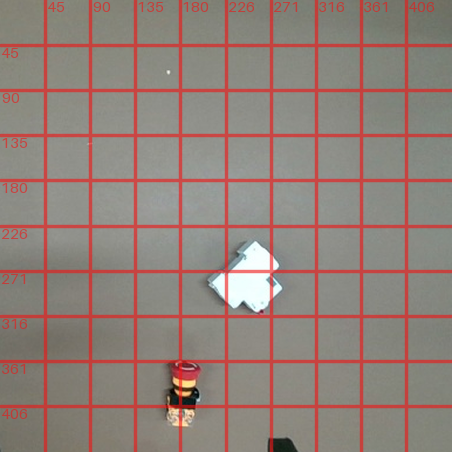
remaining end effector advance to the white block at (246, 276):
39 cm
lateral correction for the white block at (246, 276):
right
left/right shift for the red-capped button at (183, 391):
right by 4 cm
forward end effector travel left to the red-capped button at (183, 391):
39 cm
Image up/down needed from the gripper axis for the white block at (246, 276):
up
